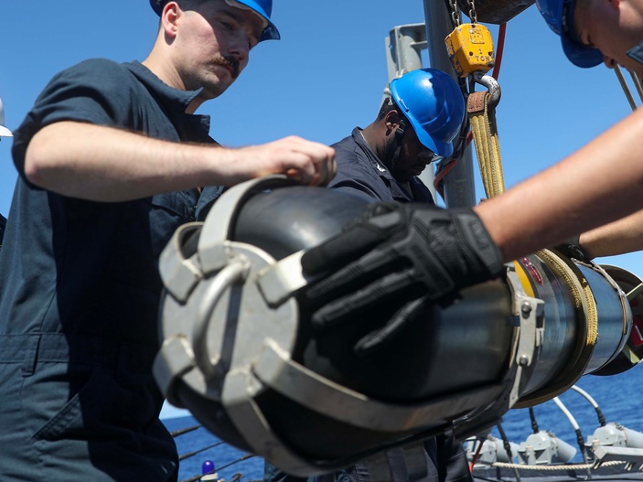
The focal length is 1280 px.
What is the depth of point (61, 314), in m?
1.740
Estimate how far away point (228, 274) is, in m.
1.358
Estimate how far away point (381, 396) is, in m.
1.387
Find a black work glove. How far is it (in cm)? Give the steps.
Location: (397, 268)
Endpoints: (307, 299), (488, 233)
Size in the image = sqrt((488 - 307)^2 + (299 - 233)^2) = 193 px
Real size ≈ 20.1 cm
Depth = focal length * real size / size in the image = 1280 * 20.1 / 193 = 133.3 cm
